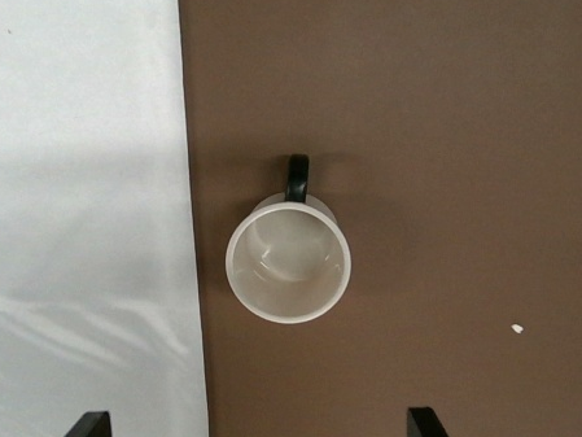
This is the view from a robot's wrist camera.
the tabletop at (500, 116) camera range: 43.0 centimetres
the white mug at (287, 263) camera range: 46.8 centimetres
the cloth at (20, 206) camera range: 46.8 centimetres
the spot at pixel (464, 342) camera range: 47.6 centimetres
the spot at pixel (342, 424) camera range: 50.1 centimetres
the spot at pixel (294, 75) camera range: 43.2 centimetres
